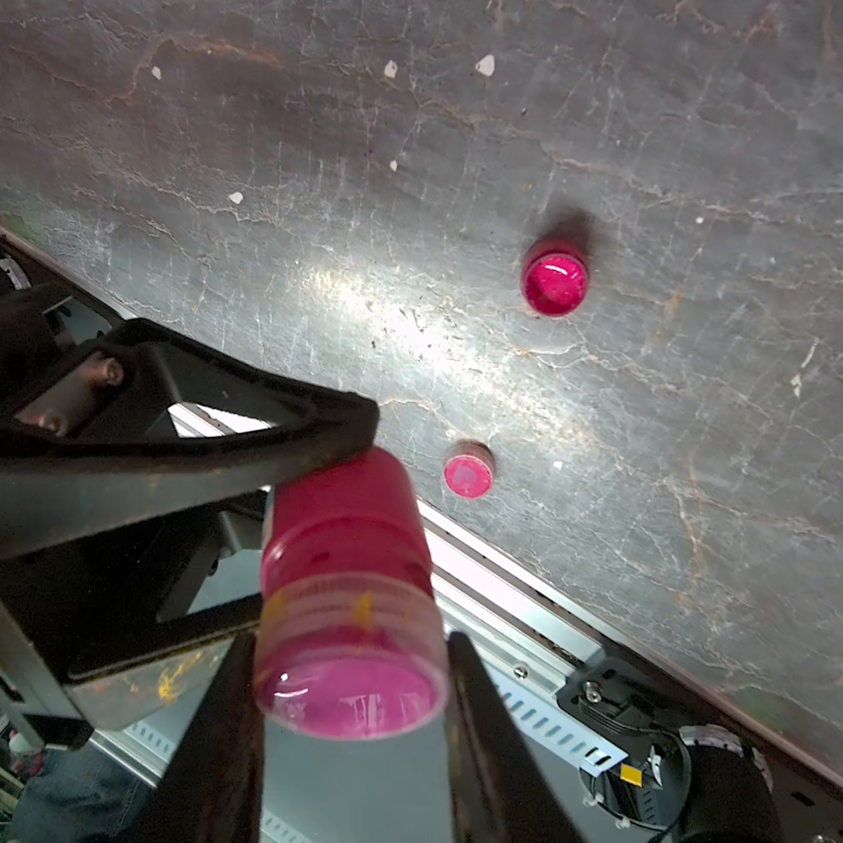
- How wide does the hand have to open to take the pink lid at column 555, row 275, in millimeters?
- About 31 millimeters.
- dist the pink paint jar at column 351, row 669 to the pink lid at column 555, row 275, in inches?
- Close to 8.7 inches.
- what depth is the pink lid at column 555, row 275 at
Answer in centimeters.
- 25.4 centimeters.
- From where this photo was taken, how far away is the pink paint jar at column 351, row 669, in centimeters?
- Its depth is about 7.9 centimeters.
